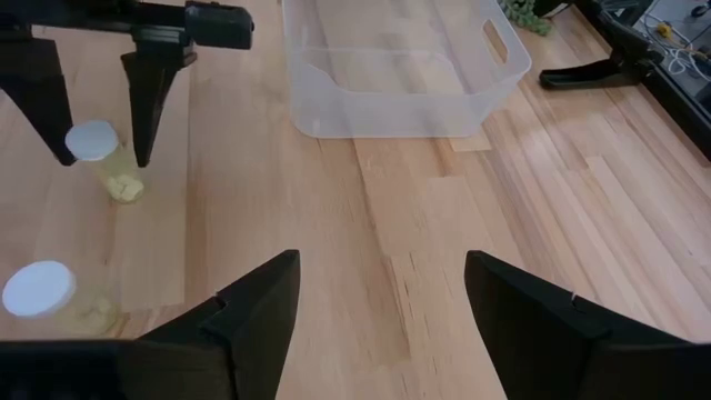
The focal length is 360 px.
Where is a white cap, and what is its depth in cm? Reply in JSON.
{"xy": [38, 292], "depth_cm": 16.6}
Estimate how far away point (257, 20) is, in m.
0.393
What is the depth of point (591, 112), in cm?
39.9
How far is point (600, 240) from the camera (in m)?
0.309
